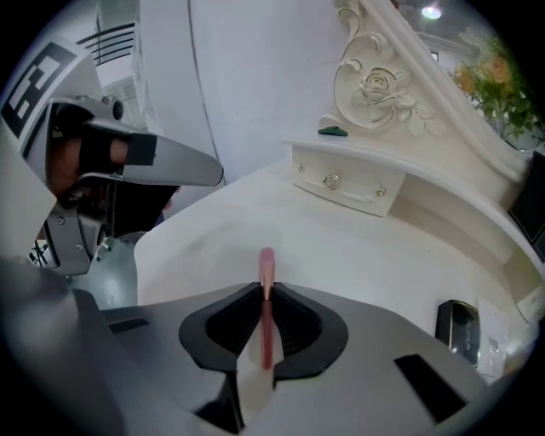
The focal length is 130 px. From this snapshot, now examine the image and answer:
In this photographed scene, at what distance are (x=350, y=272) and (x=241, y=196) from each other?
0.213m

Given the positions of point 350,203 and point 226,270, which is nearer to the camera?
point 226,270

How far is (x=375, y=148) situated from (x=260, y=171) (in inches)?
10.29

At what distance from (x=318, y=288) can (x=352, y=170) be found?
5.81 inches

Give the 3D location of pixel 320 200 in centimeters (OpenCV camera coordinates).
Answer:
(8.3, -3.2, 20.3)

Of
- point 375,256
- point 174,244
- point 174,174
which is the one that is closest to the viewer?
point 174,174

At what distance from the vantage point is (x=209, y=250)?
6.10 inches

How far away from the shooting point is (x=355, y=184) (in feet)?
0.501

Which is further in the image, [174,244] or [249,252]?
[174,244]

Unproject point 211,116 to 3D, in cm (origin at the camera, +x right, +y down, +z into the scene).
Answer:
(-29.8, -52.5, 51.5)

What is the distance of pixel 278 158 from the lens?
1.351 ft

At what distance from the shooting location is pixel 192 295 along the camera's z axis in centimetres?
11.4

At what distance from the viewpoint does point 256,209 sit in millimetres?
205

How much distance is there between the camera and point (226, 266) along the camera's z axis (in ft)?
0.446

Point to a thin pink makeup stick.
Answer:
(267, 273)

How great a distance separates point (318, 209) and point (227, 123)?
569 millimetres

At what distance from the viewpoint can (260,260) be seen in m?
0.133

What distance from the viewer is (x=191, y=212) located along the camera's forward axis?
225 mm
